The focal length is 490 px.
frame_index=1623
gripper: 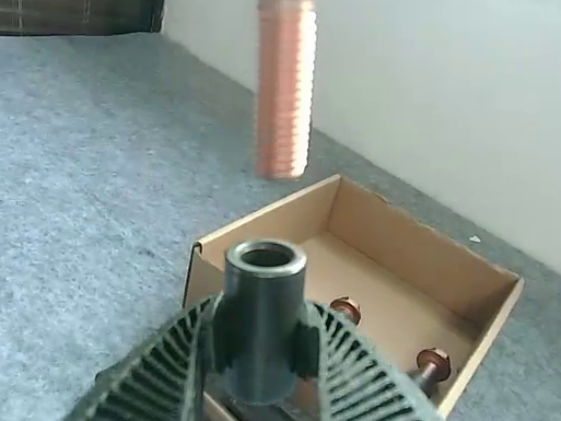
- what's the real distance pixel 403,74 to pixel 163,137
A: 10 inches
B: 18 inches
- A
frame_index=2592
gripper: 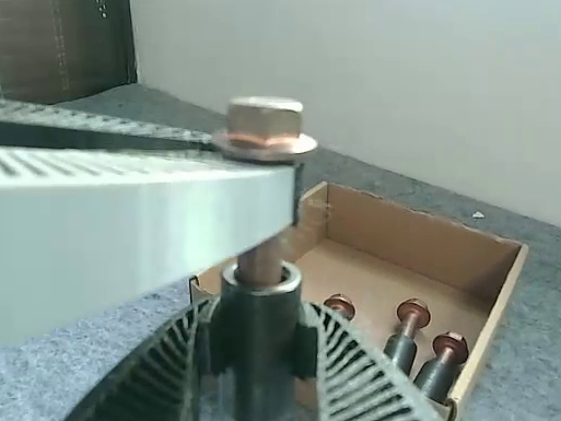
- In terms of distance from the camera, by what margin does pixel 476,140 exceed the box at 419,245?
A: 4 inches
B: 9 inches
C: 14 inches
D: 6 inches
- A
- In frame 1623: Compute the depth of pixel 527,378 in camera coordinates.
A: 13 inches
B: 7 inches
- A
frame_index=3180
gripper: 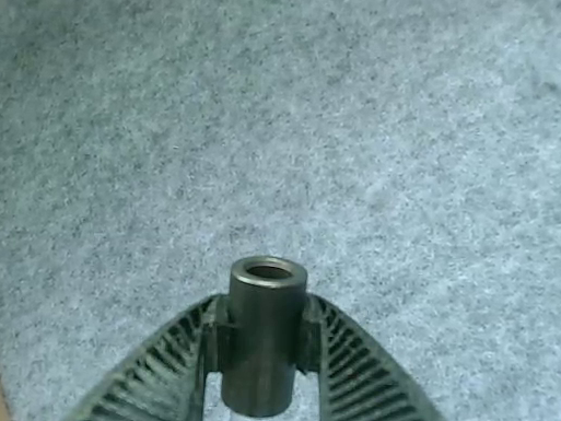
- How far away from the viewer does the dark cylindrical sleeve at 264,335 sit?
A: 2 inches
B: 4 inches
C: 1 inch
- B
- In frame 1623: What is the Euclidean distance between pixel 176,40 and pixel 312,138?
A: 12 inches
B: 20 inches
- A
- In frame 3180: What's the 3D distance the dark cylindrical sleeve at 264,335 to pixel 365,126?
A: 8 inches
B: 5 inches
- B
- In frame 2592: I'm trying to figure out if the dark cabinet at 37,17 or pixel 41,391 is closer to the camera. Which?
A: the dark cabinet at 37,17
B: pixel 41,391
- B
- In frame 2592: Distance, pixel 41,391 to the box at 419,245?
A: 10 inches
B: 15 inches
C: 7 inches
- A
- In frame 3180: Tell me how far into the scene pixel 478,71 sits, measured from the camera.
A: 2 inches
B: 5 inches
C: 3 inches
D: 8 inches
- D
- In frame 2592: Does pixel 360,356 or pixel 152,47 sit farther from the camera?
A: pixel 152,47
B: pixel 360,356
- A
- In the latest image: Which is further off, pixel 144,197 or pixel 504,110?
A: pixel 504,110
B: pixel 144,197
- B
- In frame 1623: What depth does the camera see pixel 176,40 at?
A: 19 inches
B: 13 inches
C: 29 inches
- C
